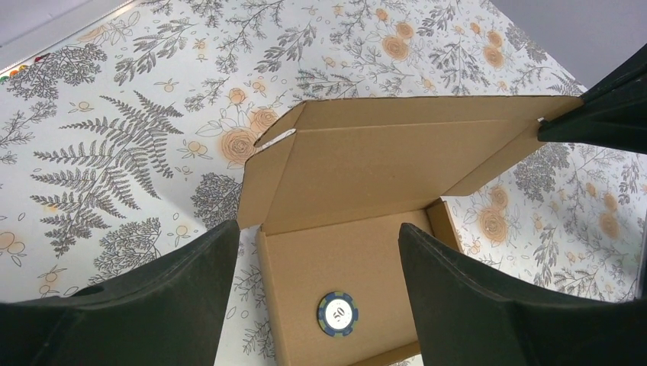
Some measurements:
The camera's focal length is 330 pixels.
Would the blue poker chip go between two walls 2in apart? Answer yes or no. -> yes
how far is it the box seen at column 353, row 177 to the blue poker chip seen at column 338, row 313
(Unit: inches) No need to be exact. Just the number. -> 5
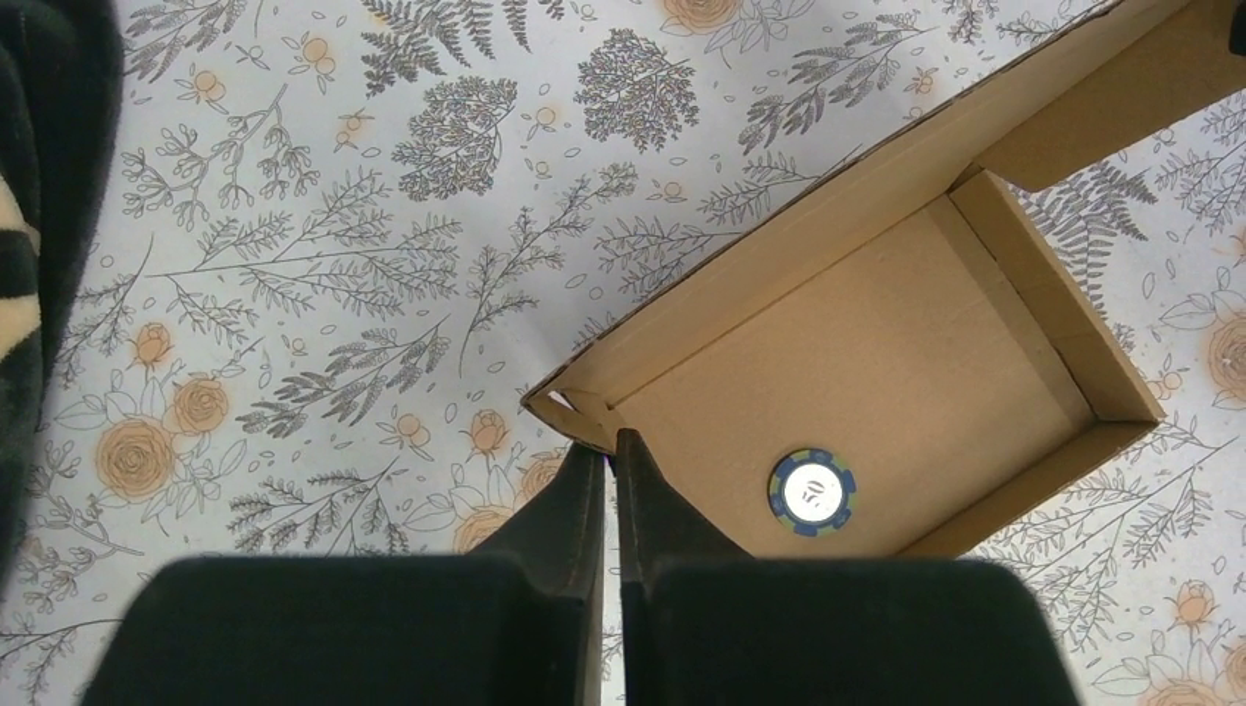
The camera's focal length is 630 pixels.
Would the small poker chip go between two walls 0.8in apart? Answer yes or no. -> no
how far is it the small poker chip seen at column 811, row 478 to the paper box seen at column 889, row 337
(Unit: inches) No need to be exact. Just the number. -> 3
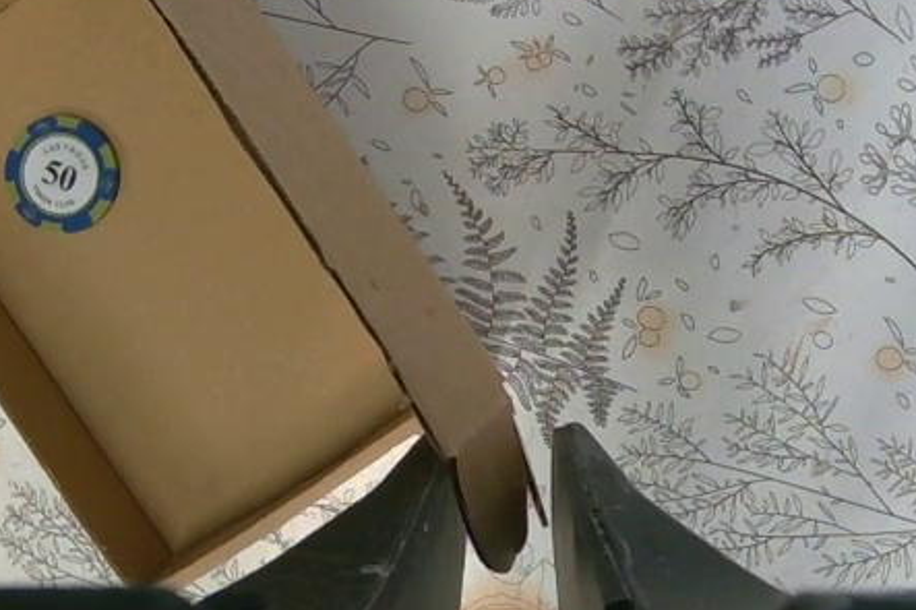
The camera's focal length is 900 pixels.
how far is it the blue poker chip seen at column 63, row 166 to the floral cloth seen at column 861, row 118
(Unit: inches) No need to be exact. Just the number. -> 11
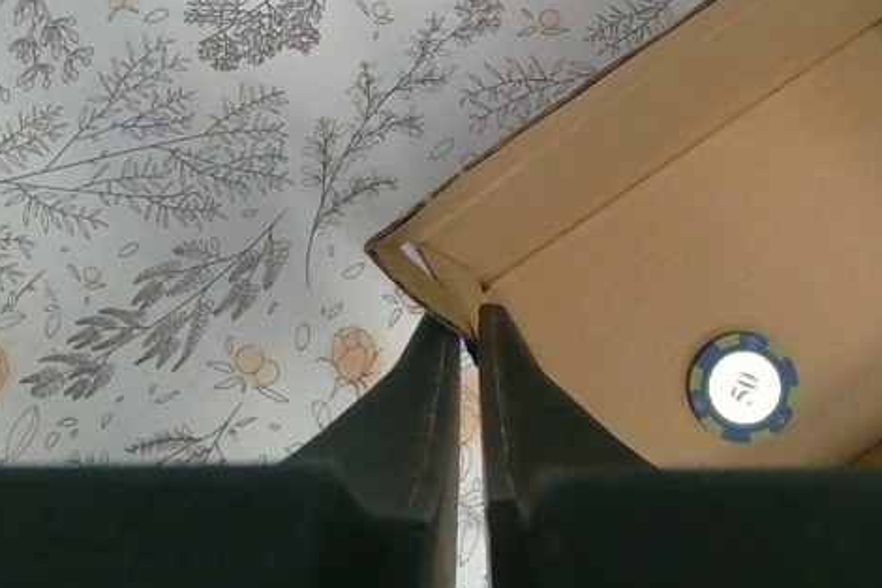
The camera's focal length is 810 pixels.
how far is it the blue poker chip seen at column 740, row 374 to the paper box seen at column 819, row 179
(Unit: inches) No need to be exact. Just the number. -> 3
